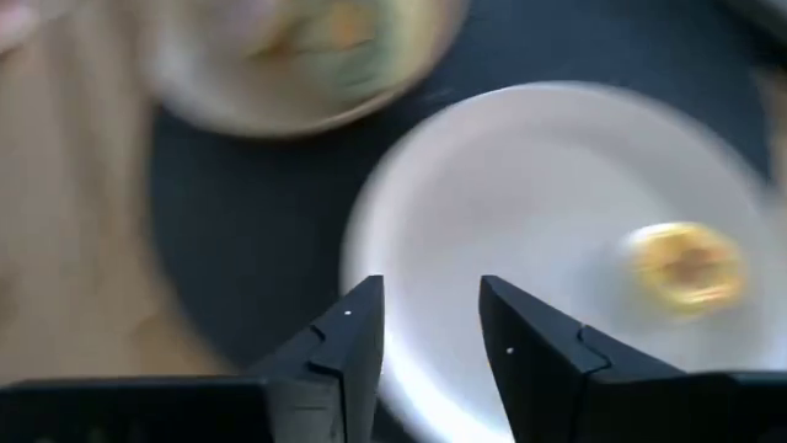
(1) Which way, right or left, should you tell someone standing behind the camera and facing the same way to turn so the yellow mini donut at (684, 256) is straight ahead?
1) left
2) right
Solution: 2
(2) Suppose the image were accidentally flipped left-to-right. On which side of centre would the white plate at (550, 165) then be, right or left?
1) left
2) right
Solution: 1
